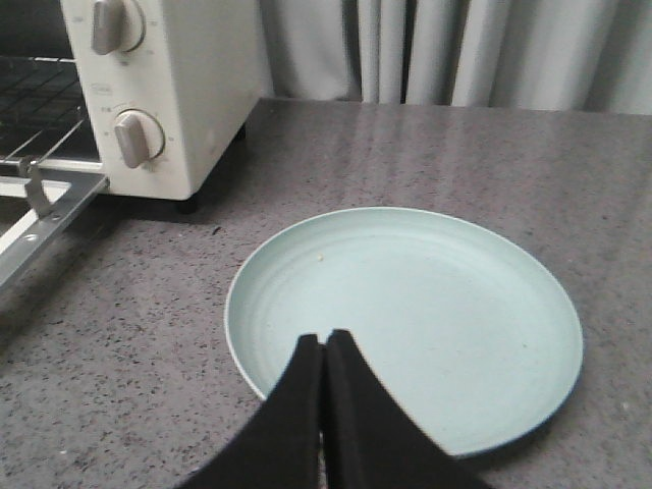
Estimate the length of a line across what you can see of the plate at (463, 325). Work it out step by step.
Real size ≈ 19.4 cm
Opposite edges: (239, 272), (577, 373)
Apparent size = √((577 - 239)² + (373 - 272)²) = 353 px
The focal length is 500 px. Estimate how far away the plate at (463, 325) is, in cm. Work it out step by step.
Distance from the camera = focal length × real size / apparent size = 500 × 19.4 / 353 = 27.5 cm
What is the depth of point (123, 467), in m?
0.235
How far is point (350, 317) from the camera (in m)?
0.310
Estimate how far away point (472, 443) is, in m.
0.228
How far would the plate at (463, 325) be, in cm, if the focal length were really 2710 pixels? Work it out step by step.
Distance from the camera = focal length × real size / apparent size = 2710 × 19.4 / 353 = 148.9 cm
